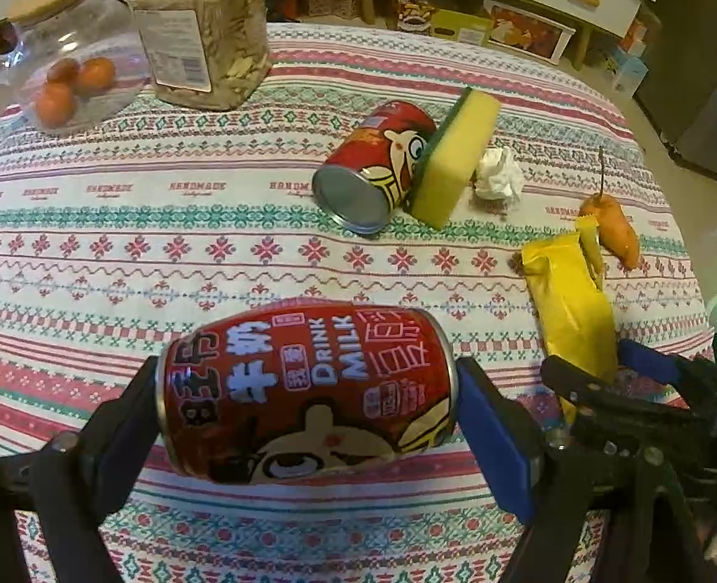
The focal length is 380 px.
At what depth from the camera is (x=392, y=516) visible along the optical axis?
0.568ft

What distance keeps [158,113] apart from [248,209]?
0.135 metres

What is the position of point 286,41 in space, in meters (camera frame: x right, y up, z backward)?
(-0.064, 0.243, -0.309)

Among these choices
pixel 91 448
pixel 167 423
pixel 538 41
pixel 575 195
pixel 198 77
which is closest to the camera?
pixel 91 448

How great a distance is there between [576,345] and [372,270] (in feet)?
0.454

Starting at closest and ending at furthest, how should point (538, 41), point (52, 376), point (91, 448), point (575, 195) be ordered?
1. point (91, 448)
2. point (52, 376)
3. point (575, 195)
4. point (538, 41)

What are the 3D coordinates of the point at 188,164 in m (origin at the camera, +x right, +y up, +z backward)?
(-0.118, 0.089, -0.238)

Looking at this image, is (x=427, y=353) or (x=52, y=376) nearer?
(x=427, y=353)

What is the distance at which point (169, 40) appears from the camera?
7.97 inches

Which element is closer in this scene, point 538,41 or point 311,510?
point 311,510

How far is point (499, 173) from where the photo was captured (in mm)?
223

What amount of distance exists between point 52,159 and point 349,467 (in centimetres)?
32.1

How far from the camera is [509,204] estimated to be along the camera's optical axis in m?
0.266

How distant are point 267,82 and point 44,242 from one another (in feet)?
0.732

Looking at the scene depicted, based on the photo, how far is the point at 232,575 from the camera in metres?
0.145

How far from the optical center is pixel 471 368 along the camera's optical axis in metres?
0.109

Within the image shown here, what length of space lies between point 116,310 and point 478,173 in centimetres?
24.6

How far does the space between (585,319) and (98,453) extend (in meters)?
0.249

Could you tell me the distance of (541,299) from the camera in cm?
22.6

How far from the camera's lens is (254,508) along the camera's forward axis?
162 millimetres

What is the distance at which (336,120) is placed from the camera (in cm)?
27.4

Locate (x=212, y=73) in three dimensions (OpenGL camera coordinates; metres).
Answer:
(-0.104, 0.160, -0.231)

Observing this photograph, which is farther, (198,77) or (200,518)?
(198,77)
